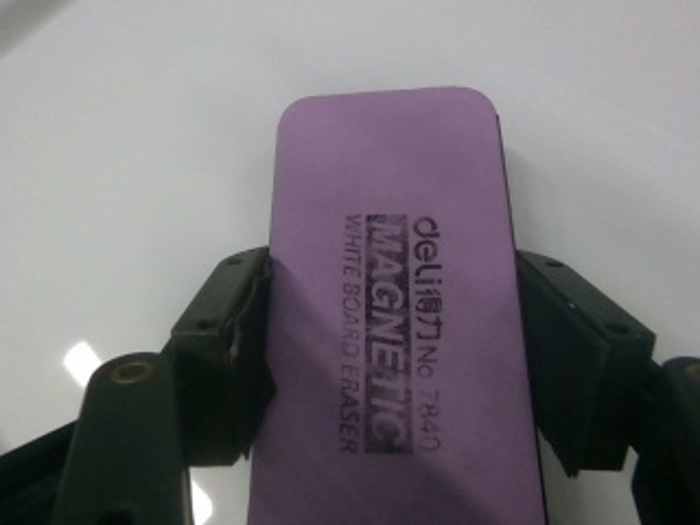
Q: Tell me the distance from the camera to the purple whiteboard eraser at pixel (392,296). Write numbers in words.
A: eight centimetres
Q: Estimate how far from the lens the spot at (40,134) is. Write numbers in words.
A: sixteen centimetres
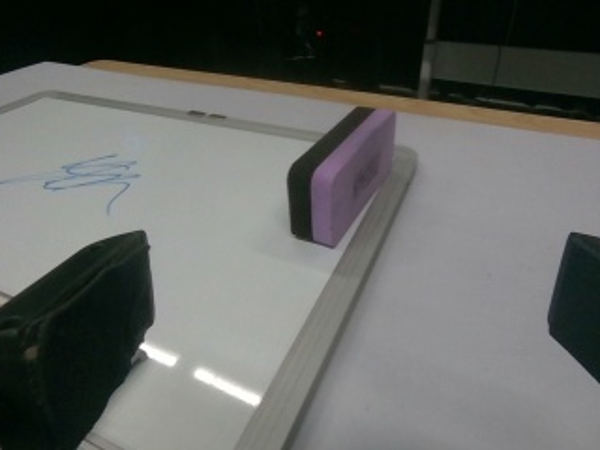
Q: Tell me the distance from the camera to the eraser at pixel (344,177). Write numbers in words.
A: twenty-three centimetres
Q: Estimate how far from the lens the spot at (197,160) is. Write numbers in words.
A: thirty-four centimetres
